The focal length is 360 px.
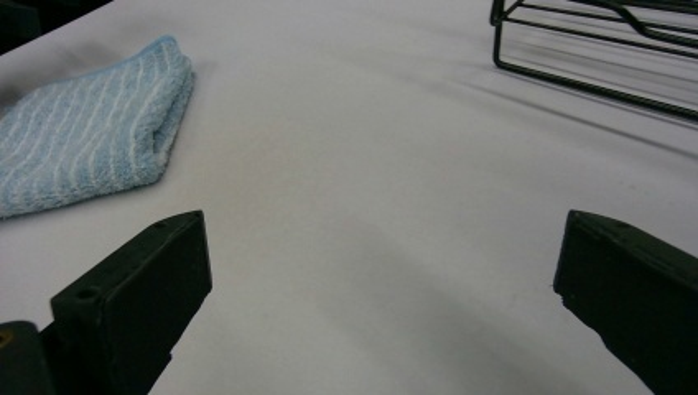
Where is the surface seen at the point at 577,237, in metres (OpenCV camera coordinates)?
(0.050, 0.009, 0.078)

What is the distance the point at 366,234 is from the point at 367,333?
0.158 ft

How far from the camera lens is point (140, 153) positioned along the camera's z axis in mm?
229

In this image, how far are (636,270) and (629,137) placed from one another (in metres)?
0.152

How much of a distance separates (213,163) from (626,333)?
0.738 feet

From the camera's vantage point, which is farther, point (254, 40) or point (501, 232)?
point (254, 40)

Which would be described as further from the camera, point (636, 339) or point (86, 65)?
point (86, 65)

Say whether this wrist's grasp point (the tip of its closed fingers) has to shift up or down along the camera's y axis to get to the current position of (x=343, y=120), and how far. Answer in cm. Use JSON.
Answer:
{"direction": "up", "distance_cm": 5.7}

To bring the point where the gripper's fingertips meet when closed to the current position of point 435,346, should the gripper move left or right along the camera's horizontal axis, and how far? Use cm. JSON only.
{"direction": "right", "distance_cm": 2.5}

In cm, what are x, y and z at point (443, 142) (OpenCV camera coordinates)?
(5.5, -3.1, 20.5)

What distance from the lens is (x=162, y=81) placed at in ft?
0.887

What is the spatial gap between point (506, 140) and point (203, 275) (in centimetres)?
17.3

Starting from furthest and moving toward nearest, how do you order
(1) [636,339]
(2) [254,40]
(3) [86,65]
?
(3) [86,65] → (2) [254,40] → (1) [636,339]

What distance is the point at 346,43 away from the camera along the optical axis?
0.967 ft

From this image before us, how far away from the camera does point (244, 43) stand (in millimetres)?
334

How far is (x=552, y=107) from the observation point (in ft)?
0.672

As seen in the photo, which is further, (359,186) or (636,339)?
(359,186)

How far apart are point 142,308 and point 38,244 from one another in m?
0.222

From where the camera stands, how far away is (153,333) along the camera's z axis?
0.068 m

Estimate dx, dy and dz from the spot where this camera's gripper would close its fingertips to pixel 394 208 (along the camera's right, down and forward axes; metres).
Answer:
(0.015, -0.001, 0.072)

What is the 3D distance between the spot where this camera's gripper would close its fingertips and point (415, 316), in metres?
0.060

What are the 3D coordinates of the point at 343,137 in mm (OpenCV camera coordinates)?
(-3, -38, 226)

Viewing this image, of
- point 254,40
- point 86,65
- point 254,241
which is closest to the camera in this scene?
point 254,241

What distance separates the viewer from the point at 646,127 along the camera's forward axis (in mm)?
183

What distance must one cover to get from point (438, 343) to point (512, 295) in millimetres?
37

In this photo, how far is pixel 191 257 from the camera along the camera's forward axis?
0.081 m

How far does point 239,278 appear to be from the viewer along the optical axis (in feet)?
0.582
